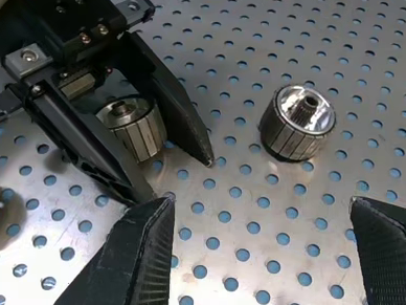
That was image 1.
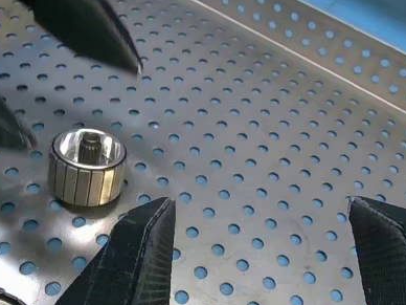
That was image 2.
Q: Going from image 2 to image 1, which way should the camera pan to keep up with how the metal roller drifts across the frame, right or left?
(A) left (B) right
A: (B) right
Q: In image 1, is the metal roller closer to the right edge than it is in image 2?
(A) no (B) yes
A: (B) yes
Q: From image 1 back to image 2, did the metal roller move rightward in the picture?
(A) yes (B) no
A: (B) no
